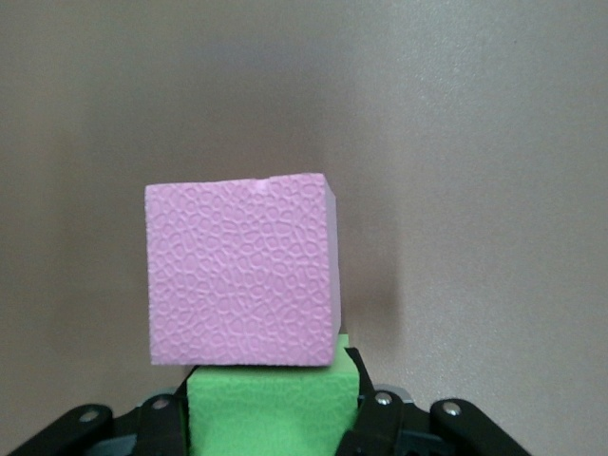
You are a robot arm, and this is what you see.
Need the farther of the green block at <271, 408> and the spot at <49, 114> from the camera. the spot at <49, 114>
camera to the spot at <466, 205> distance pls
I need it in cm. 17.0 cm
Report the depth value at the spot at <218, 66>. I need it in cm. 18.7 cm
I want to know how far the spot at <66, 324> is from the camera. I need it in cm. 18.9 cm
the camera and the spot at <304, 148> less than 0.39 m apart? yes
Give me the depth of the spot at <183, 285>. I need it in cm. 11.8 cm
